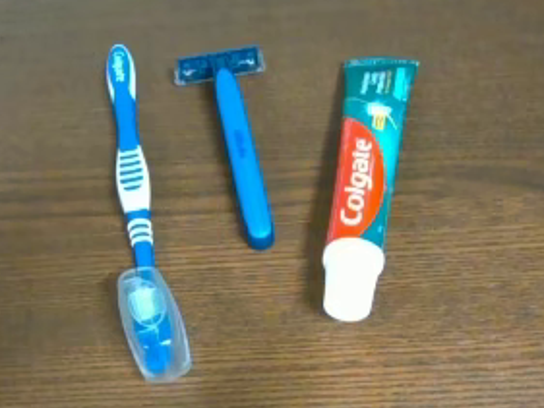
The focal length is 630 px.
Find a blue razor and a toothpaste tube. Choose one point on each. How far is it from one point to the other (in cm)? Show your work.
Blue razor: at (215, 66), depth ≈ 30.1 cm
Toothpaste tube: at (378, 76), depth ≈ 28.3 cm
Offset in the image plane ≈ 7.5 cm
Depth offset = 30.1 - 28.3 = 1.8 cm
Total distance = √(offset in the image plane² + depth offset²) = √(7.5² + 1.8²) = 7.7 cm
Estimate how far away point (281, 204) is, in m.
0.260
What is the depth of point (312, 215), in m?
0.255
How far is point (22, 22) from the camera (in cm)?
34.9
